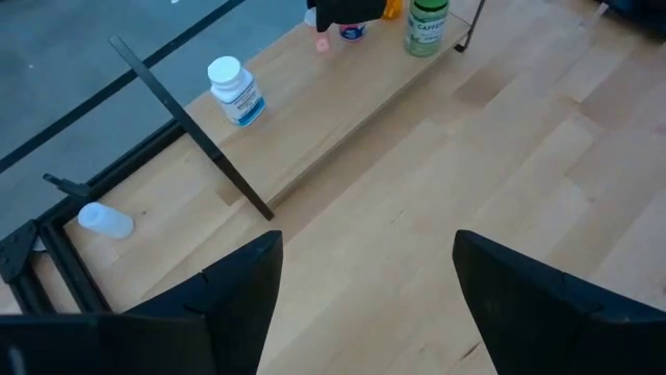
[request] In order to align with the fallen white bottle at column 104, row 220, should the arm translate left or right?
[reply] left
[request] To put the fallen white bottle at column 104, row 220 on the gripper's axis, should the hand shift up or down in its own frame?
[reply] down
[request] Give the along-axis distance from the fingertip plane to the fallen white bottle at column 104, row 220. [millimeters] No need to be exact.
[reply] 278 millimetres
